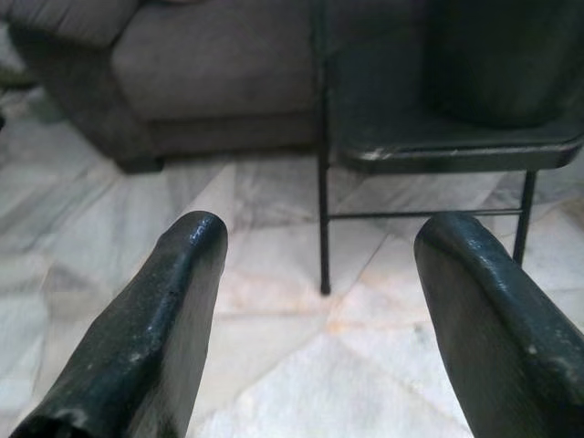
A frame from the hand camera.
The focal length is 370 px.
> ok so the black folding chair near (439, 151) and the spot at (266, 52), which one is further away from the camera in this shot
The spot at (266, 52)
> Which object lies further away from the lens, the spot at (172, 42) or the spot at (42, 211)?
The spot at (42, 211)
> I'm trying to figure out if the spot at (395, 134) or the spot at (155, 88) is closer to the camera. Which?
The spot at (395, 134)
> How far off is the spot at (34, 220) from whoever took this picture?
102.2cm
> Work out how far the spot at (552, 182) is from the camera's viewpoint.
96.6cm
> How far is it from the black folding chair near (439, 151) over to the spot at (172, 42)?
63.0cm
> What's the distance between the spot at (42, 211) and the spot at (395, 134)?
101.0cm
